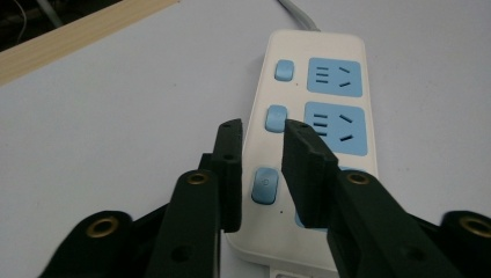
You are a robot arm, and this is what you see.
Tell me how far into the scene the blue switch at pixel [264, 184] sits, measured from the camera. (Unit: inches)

4.9 in from the camera.

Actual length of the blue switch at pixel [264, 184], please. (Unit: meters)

0.018 m or so.

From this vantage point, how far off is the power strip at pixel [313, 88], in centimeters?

Roughly 16.1 cm.

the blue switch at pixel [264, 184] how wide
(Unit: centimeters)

roughly 1.1 cm

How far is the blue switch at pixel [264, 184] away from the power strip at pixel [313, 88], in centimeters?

The distance is about 7.4 cm.

